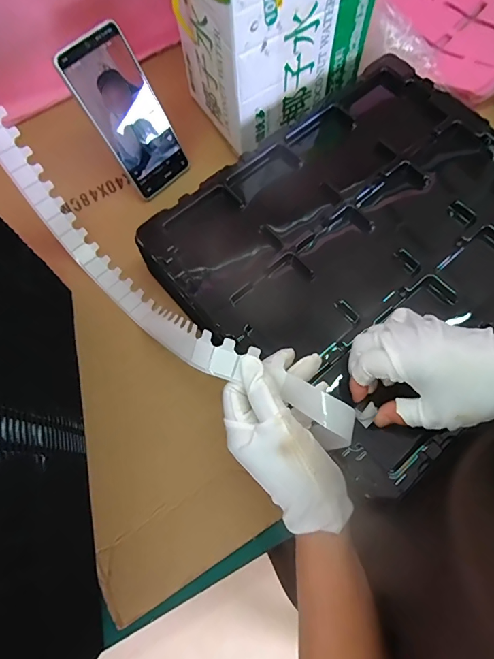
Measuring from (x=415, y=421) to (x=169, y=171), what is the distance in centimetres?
39.4

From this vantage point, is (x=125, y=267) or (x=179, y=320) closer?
(x=179, y=320)

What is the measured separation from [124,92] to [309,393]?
0.374 meters

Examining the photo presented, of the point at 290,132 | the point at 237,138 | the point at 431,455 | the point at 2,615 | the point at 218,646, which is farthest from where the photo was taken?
the point at 218,646

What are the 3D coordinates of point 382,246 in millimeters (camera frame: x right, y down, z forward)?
(150, -92, 447)

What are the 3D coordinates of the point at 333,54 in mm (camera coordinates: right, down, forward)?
(98, -313, 460)

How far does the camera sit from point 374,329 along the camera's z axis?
33.9 cm

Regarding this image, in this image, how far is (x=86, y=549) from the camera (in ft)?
1.189

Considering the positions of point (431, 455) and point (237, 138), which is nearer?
point (431, 455)

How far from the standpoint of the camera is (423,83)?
45.9 cm

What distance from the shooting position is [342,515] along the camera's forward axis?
0.278m

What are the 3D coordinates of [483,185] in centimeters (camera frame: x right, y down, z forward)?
(25.6, -15.6, 44.0)

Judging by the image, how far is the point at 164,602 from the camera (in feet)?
1.192

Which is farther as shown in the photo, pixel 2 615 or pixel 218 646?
pixel 218 646

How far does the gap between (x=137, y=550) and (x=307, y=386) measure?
234mm

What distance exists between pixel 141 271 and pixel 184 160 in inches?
6.11

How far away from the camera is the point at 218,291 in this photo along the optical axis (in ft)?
1.420

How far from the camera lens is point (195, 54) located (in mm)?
451

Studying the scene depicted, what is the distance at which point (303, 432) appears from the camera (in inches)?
11.23

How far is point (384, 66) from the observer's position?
0.475m

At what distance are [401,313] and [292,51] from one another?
0.298m

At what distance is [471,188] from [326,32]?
0.745 ft

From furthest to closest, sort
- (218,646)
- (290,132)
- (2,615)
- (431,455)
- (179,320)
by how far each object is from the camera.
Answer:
(218,646)
(290,132)
(179,320)
(431,455)
(2,615)
